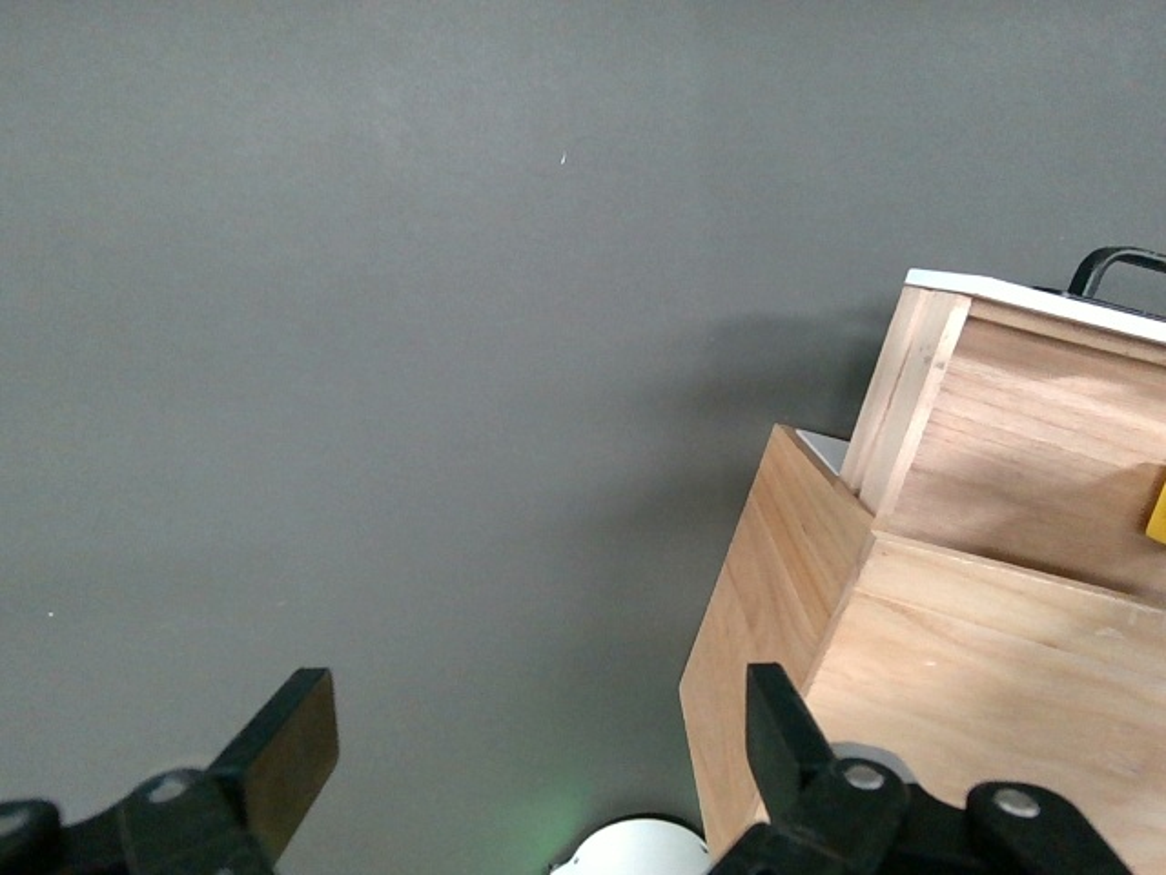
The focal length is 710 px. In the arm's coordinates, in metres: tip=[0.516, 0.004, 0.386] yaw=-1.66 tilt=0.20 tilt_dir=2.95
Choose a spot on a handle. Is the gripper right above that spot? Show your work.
Handle: pixel (1086, 277)
Where the gripper would land: (585, 379)
Offset right in the image ≈ 0.266 m
Offset up in the image ≈ 0.081 m
Image right, in the arm's axes = (cos(yaw), sin(yaw)) = (cos(-1.66), sin(-1.66)) = (-0.089, -0.996)
Image up, in the arm's axes = (-sin(yaw), cos(yaw)) = (0.996, -0.089)
Move = offset right × image right + offset up × image up = 0.266 × (-0.089, -0.996) + 0.081 × (0.996, -0.089) = (0.057, -0.272) m
New position = tip + move = (0.516, 0.004) + (0.057, -0.272) = (0.573, -0.268) m
Length of the move = √(0.057² + (-0.272)²) = 0.278 m
Lined up (within 0.02 m)? 0.278 ≥ 0.02, so no
